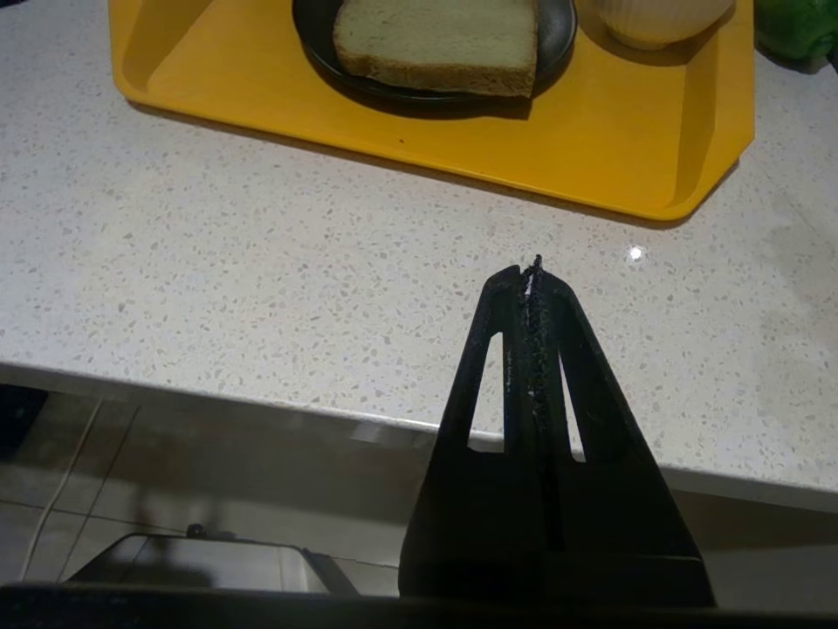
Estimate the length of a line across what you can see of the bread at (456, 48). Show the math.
Real span ~ 12.1 cm
Edges: (335, 48), (536, 48)
Span in the image = 536 - 335 = 201 px
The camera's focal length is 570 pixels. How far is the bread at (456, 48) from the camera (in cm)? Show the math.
Distance = focal length * real span / span in the image = 570 * 12.1 / 201 = 34.3 cm
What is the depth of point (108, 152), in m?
0.335
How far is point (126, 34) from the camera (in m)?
0.348
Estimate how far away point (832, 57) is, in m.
0.424
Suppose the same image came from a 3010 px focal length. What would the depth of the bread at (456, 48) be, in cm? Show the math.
Distance = focal length * real span / span in the image = 3010 * 12.1 / 201 = 181.2 cm
